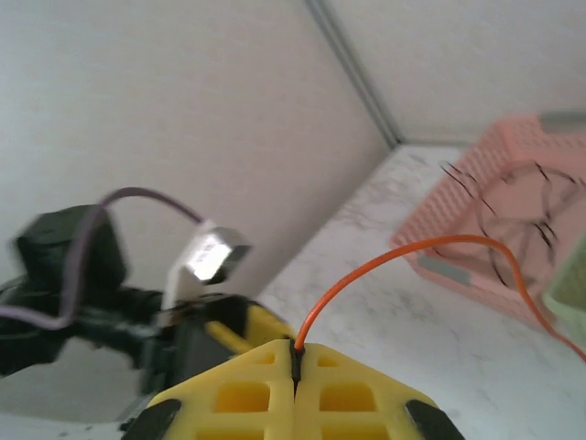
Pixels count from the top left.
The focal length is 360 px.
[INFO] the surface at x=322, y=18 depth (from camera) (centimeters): 76.1
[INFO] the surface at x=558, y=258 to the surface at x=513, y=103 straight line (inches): 11.7
